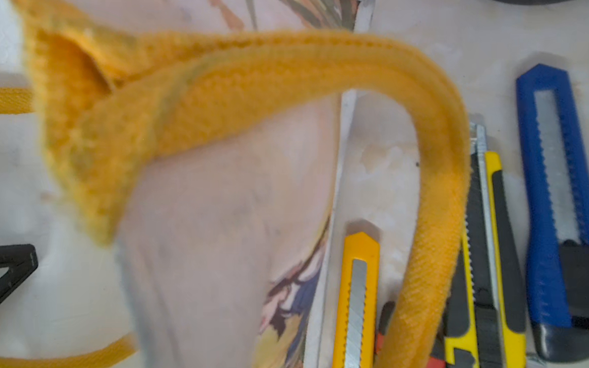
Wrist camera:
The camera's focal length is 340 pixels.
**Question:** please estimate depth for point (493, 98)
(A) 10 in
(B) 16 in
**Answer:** A

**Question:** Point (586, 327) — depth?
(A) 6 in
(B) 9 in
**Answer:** B

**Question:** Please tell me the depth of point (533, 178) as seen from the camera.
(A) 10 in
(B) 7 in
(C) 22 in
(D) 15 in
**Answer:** A

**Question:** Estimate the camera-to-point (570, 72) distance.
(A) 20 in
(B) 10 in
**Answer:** B

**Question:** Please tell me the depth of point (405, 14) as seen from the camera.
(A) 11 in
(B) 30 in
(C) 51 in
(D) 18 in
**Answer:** A

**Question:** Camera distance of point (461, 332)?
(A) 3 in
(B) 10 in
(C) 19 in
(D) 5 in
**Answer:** B

